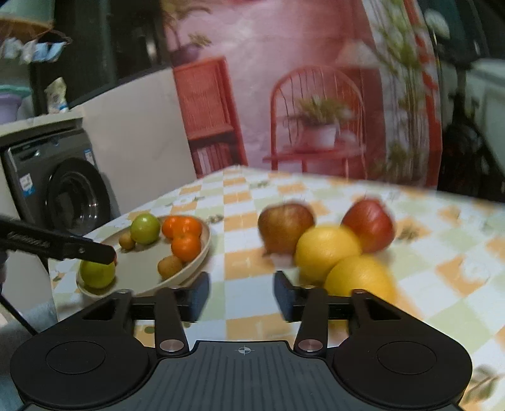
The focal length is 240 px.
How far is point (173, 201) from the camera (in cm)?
51.9
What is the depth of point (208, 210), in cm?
43.7
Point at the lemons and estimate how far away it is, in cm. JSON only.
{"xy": [327, 248], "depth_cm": 19.5}
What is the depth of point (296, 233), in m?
0.238
